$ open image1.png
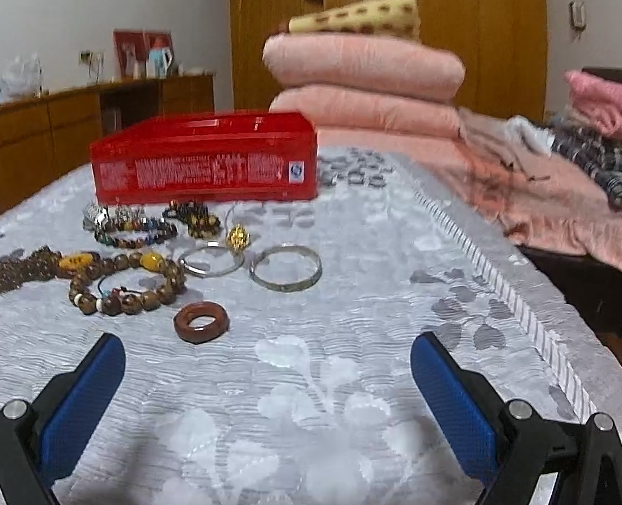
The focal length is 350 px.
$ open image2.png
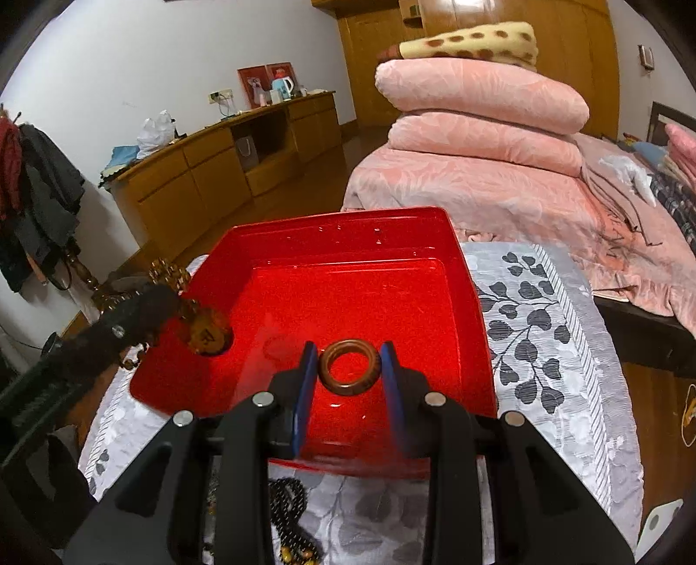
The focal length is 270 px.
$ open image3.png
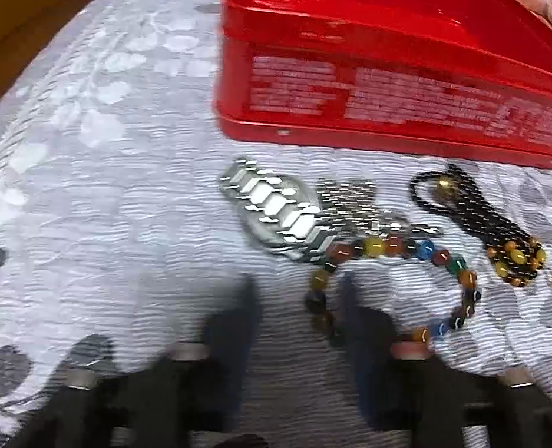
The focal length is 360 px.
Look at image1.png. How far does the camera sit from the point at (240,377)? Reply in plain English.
The camera is 5.9 in from the point at (240,377).
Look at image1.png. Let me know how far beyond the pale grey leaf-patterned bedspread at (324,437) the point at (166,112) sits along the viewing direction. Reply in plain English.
Looks like 81.9 in.
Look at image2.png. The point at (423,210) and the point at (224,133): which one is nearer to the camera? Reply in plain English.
That would be the point at (423,210).
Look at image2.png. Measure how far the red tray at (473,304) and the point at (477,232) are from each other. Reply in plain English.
approx 19.8 in
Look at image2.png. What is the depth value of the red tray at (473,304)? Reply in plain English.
Somewhere near 6.5 in.
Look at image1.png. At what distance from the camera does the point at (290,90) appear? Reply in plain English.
Estimated at 42.4 in.
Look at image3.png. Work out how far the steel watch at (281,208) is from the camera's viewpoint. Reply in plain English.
Looks like 5.3 in.
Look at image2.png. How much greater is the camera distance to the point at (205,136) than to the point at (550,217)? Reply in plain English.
Something like 31.1 in.
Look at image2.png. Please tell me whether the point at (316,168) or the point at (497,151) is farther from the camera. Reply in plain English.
The point at (316,168).
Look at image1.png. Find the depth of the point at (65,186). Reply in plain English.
15.7 in or so.
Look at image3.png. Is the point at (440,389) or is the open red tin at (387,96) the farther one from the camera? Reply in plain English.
The open red tin at (387,96), I'd say.
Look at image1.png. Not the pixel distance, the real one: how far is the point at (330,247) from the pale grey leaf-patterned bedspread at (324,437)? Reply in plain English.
6.4 in
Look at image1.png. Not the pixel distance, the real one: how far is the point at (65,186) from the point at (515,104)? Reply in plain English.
144.9 in
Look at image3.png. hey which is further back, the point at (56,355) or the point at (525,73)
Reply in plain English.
Probably the point at (525,73).
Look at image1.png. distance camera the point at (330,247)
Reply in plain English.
Its depth is about 10.5 in.
